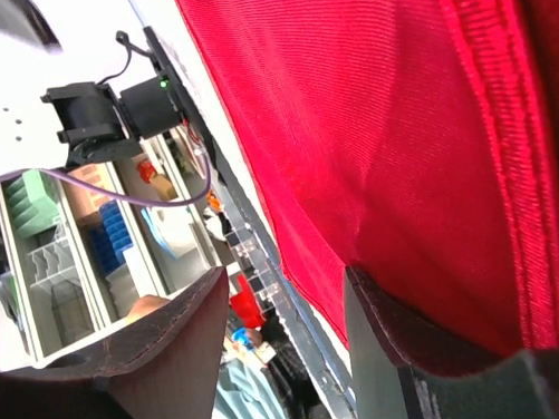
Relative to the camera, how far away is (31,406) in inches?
1.89

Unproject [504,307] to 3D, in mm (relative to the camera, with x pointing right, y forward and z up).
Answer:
(42, 79, -18)

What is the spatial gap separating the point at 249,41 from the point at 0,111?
401 millimetres

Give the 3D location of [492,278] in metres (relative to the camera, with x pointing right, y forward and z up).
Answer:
(0.039, 0.078, -0.013)

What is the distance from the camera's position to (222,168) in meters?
0.487

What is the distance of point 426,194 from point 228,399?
1.150 meters

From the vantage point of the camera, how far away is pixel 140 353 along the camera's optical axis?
7.8 cm

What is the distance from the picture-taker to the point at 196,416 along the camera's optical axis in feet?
0.348

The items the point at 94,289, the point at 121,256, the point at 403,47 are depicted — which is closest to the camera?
the point at 403,47

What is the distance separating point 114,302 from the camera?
2.481 metres

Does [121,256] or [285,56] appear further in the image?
[121,256]

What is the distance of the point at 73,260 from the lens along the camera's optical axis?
2.462 meters

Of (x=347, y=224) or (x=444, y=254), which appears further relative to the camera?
(x=347, y=224)

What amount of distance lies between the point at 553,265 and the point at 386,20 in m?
0.047

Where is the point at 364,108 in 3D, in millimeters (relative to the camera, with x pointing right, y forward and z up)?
(18, 95, 22)

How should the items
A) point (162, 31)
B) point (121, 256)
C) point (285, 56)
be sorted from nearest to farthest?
1. point (285, 56)
2. point (162, 31)
3. point (121, 256)

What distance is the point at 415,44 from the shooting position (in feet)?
0.223

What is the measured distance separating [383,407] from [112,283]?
8.740ft

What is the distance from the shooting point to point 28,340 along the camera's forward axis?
2.172 m

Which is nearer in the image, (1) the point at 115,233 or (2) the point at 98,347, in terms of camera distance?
(2) the point at 98,347

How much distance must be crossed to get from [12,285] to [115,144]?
2369mm

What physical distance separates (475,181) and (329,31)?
0.046 metres

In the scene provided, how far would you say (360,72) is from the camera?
0.291ft
